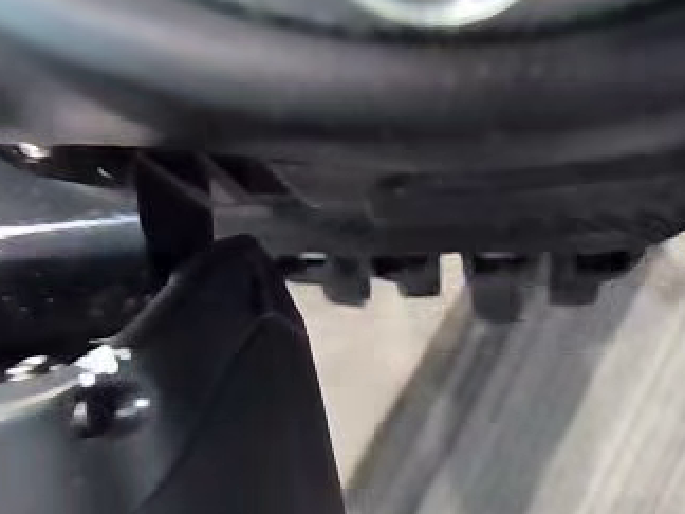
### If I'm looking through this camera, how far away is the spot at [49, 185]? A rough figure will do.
0.06 meters.

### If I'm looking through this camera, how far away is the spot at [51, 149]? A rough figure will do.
0.06 meters.

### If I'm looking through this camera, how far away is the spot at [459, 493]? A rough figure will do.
0.56 meters.

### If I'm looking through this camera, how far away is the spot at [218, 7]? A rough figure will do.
0.05 meters.

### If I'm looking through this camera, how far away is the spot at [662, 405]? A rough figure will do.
0.56 meters.

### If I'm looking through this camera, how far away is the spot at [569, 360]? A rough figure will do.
0.57 meters.

